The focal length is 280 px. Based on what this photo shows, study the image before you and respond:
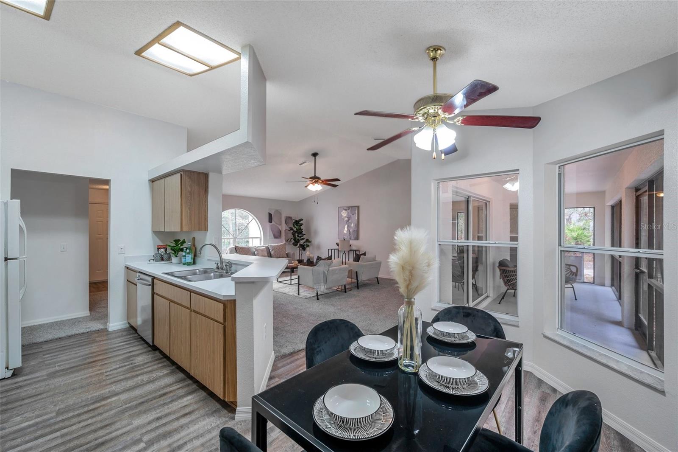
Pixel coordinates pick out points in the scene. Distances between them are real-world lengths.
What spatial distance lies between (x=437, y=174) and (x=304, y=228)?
7.79m

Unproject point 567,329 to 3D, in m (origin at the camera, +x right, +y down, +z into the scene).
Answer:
(2.01, 0.91, 2.47)

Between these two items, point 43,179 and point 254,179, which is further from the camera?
point 254,179

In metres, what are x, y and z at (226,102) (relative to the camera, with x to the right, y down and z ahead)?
(-1.36, -1.50, 3.40)

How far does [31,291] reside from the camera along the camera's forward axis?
3598mm

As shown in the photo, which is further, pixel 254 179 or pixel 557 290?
pixel 254 179

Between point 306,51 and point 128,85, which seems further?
point 128,85

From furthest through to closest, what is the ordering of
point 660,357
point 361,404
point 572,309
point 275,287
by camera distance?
point 275,287
point 572,309
point 660,357
point 361,404

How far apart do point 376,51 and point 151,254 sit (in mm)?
3843

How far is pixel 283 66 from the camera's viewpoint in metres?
2.42

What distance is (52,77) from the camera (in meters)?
2.83

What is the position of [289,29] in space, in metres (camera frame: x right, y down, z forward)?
(-0.34, -1.34, 1.91)

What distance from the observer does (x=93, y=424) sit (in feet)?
6.20

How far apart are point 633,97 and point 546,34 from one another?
0.85m

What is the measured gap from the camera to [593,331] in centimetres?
227

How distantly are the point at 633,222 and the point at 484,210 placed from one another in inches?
48.6

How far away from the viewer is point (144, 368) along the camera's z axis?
2.61m

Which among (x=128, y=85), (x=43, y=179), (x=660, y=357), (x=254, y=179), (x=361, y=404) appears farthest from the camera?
(x=254, y=179)

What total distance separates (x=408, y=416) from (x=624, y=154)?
2.48 meters

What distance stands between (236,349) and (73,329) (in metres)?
3.00

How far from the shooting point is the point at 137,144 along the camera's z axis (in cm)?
376

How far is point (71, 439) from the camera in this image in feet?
5.77

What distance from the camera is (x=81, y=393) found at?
2.22 m
